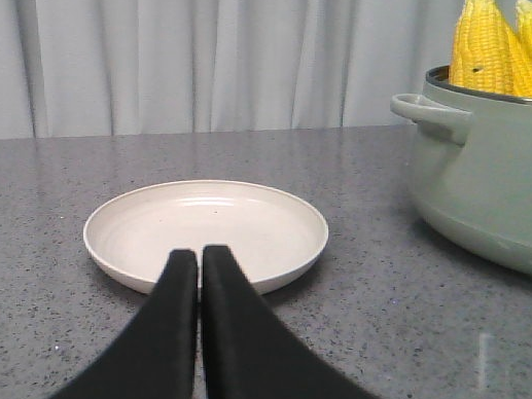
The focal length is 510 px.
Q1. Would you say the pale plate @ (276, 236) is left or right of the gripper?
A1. My answer: right.

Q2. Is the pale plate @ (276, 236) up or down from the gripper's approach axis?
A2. It's down in the gripper's frame.

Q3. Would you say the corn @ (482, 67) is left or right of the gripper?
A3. My answer: right.

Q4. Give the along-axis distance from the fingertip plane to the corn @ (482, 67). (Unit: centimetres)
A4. Estimated 31.7 cm.

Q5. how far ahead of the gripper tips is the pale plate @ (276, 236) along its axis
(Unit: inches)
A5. The pale plate @ (276, 236): 11.0 in.

